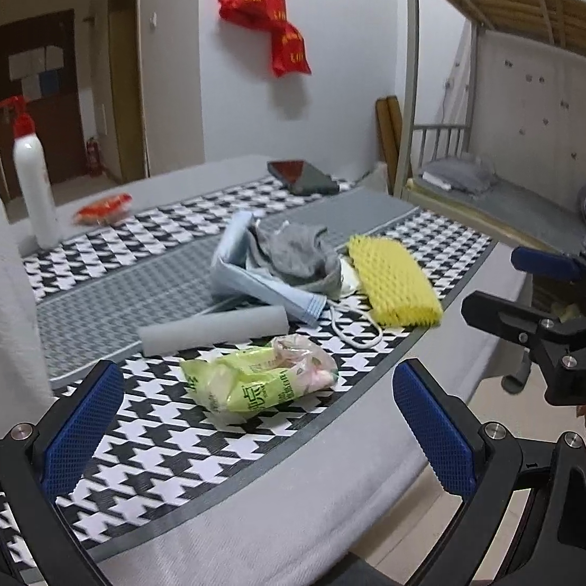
1. What's the biggest dimension of the grey foam roll seen at (213, 330)?
A: 106mm B: 58mm C: 17mm D: 31mm
A: 106mm
2. Quick one: is the grey foam roll seen at (213, 330) under 10mm wide?
A: No B: Yes
A: No
3. I want to know how far the light blue mask seen at (255, 280) is from the grey foam roll seen at (213, 330).
A: 49mm B: 86mm
A: 49mm
4. The green packet seen at (255, 383) and the grey sock seen at (295, 250): distance?
A: 142mm B: 31mm C: 66mm
A: 142mm
5. Please report the distance between the lens and the grey sock seen at (295, 250).
A: 138mm B: 282mm C: 579mm D: 67mm
B: 282mm
